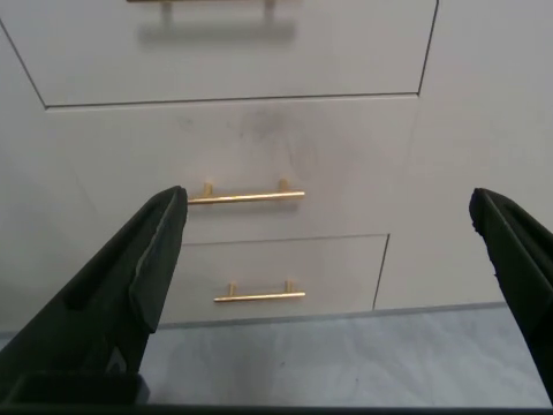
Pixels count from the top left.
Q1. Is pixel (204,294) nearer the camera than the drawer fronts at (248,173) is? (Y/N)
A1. N

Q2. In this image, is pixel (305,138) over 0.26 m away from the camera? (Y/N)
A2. Y

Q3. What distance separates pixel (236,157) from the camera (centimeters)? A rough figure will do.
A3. 43 cm

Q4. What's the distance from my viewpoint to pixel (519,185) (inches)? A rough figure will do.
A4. 18 in

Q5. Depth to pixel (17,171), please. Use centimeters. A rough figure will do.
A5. 45 cm

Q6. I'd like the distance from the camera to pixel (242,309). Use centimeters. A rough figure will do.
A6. 65 cm

